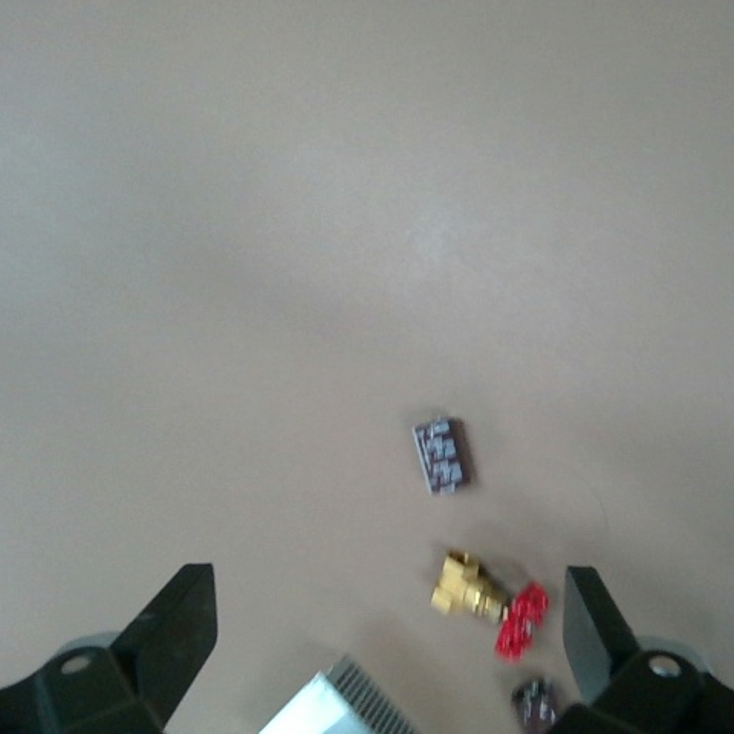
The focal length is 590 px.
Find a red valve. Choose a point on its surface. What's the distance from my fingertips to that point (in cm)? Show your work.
Where the fingertips would meet: pixel (389, 597), depth ≈ 16.4 cm
Red valve: pixel (525, 612), depth ≈ 36.6 cm
Forward = object depth - fingertip depth = 36.6 - 16.4 = 20.2 cm
Right of the fingertips ≈ 7.1 cm
Down from the fingertips ≈ 8.6 cm
Straight-line distance = √(forward² + right² + down²) = √(20.2² + 7.1² + 8.6²) = 23.1 cm
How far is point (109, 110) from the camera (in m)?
0.484
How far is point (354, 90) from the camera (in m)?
0.424
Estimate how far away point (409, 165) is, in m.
0.415
